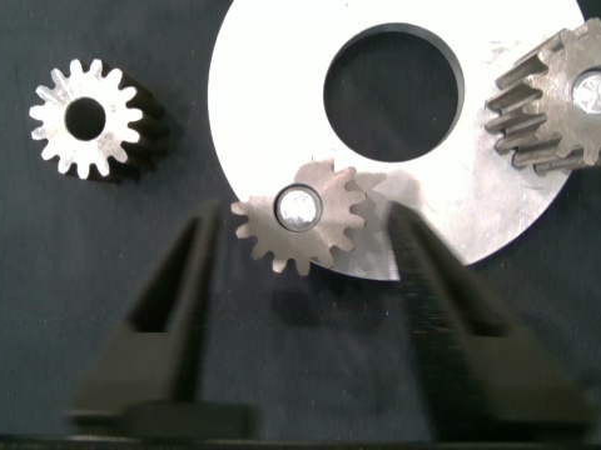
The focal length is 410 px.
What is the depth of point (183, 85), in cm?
16.2
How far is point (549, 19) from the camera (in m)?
0.14
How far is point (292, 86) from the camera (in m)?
0.15
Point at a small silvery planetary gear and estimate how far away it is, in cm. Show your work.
Pixel: (584, 89)
Edges: (568, 30), (588, 165)
Span in pixels = √((588 - 568)² + (165 - 30)²) = 136 px
Actual span ≈ 3.9 cm
Distance from the camera = focal length × actual span / span in pixels = 410 × 3.9 / 136 = 11.8 cm
